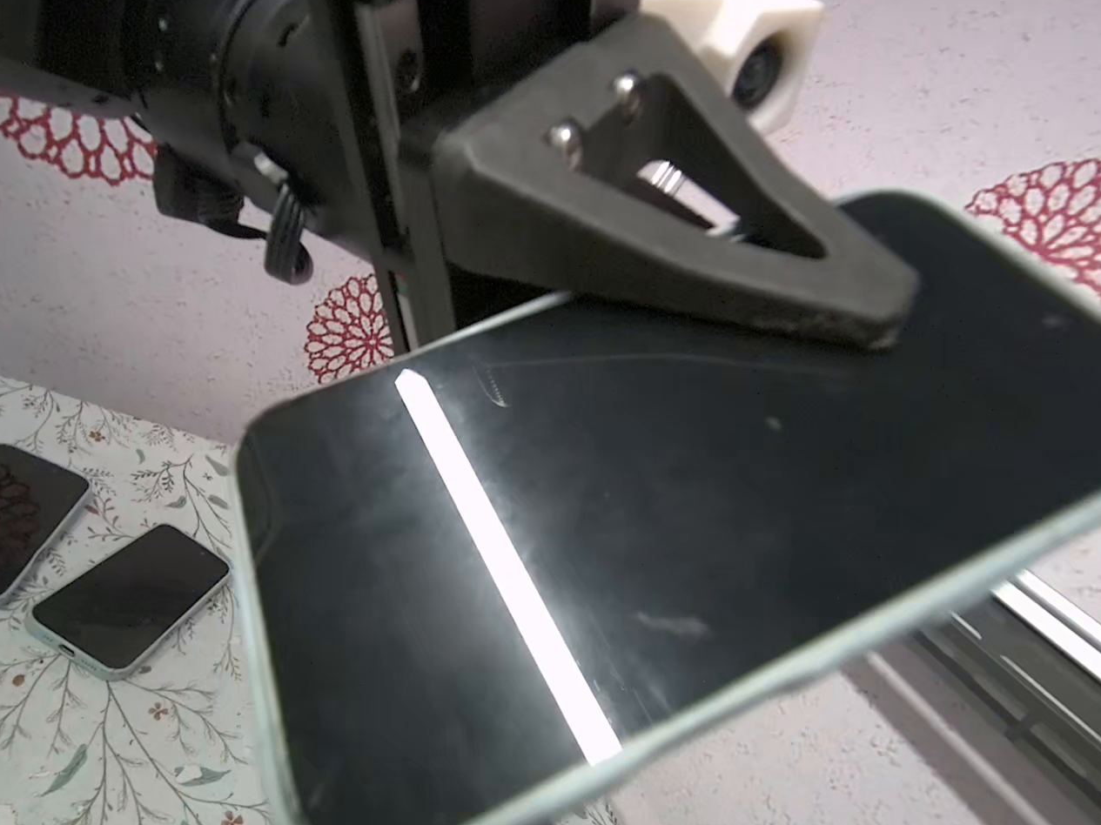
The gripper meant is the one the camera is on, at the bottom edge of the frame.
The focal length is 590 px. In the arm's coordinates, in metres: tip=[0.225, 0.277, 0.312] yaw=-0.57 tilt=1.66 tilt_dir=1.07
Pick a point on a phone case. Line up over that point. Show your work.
Phone case: pixel (509, 822)
Spot straight below the gripper: (501, 817)
Offset right in the picture ≈ -0.013 m
Offset up in the picture ≈ -0.023 m
Picture right, in the arm's axes = (cos(yaw), sin(yaw)) = (cos(-0.57), sin(-0.57)) = (0.842, -0.540)
Picture up, in the arm's axes = (-sin(yaw), cos(yaw)) = (0.540, 0.842)
Move = offset right × picture right + offset up × picture up = -0.013 × (0.842, -0.540) + (-0.023) × (0.540, 0.842) = (-0.023, -0.012) m
Target = tip + move = (0.225, 0.277) + (-0.023, -0.012) = (0.202, 0.265) m
Length of the move = √((-0.023)² + (-0.012)²) = 0.026 m
Already lined up (within 0.02 m)? 0.026 ≥ 0.02, so no
